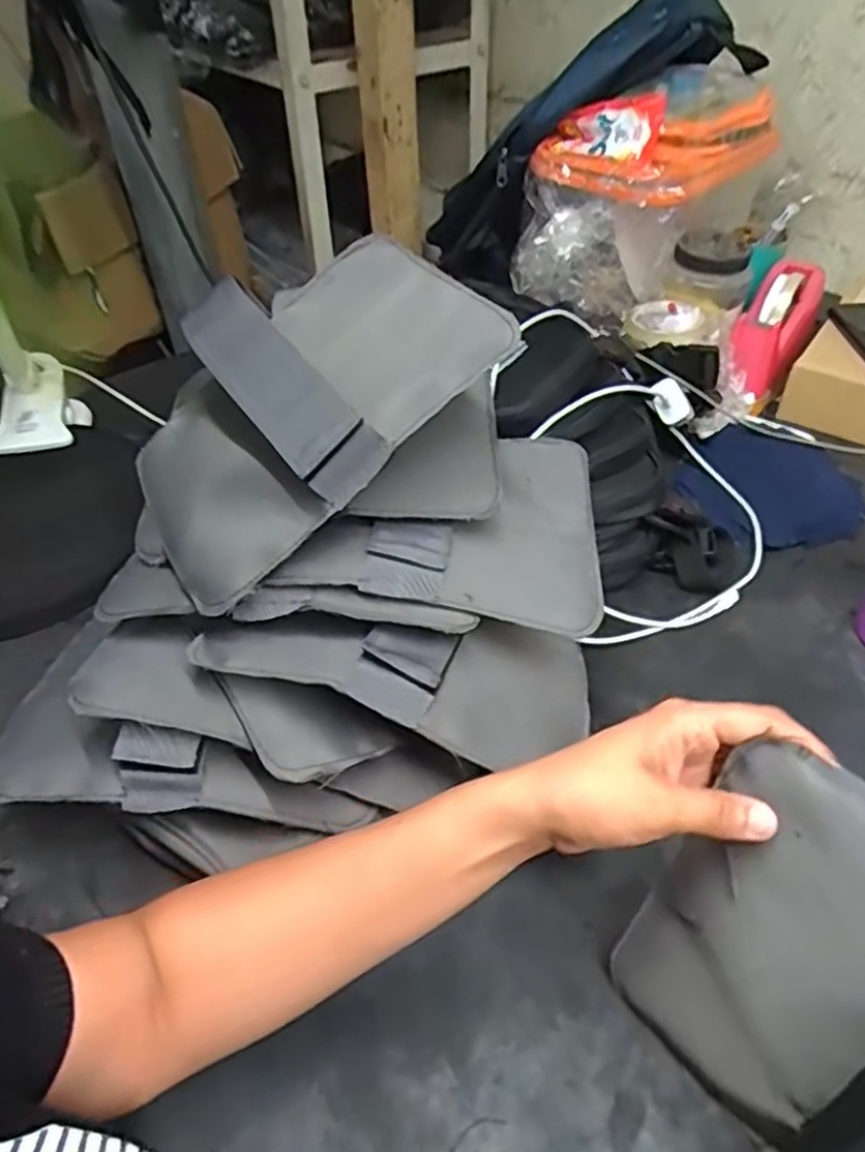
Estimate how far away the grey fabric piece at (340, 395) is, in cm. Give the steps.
Edge pixels: (194, 606), (512, 315)
Real span ≈ 29.0 cm
Span in pixels = sqrt((512 - 194)^2 + (606 - 315)^2) = 431 px
Focal length ≈ 740 px
Distance from the camera = focal length * real span / span in pixels = 740 * 29.0 / 431 = 49.8 cm
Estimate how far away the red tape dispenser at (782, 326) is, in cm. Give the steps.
Edge pixels: (818, 267), (744, 394)
Real span ≈ 17.2 cm
Span in pixels = sqrt((818 - 744)^2 + (394 - 267)^2) = 147 px
Distance from the camera = focal length * real span / span in pixels = 740 * 17.2 / 147 = 86.6 cm
